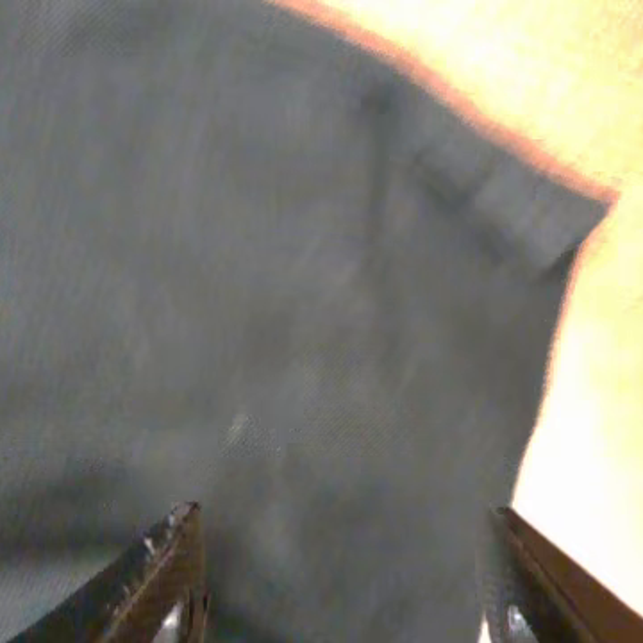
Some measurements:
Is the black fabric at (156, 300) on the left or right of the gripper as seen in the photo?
left
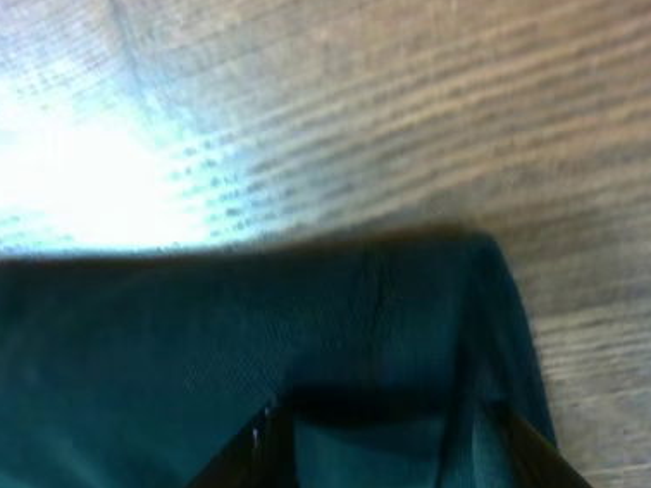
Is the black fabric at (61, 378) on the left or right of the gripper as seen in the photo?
left
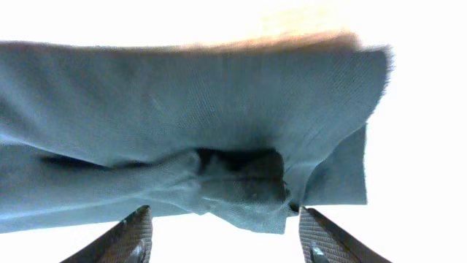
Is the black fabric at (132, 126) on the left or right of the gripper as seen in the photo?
left
